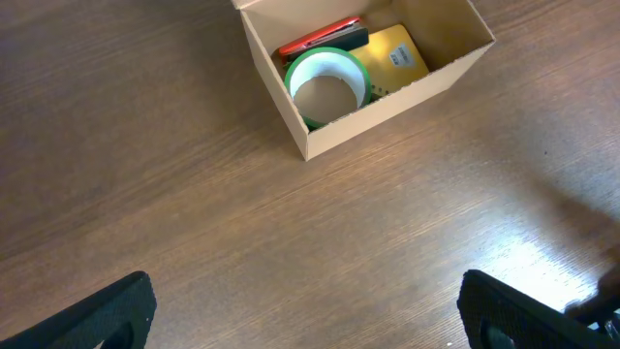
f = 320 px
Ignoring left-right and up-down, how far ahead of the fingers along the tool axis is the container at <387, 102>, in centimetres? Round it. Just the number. 21
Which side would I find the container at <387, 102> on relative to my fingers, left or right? right
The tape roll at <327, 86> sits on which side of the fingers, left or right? right
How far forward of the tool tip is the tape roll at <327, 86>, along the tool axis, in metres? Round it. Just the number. 0.31
